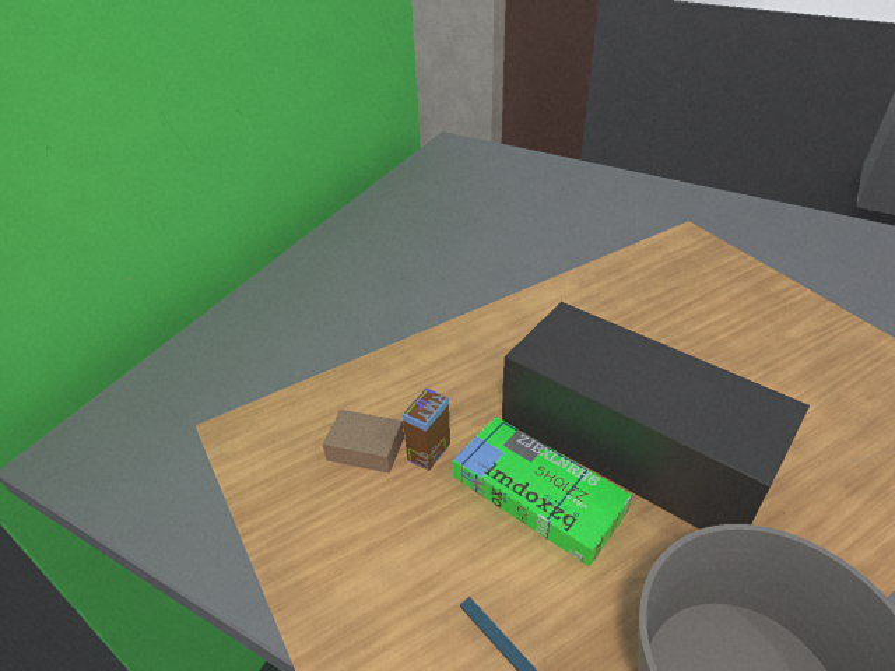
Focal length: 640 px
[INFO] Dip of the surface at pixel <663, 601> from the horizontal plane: 81 degrees
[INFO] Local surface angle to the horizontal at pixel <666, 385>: 0 degrees
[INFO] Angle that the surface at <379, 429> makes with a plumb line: 90 degrees
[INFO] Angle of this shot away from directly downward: 49 degrees
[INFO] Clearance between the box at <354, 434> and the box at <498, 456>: 2.0 inches
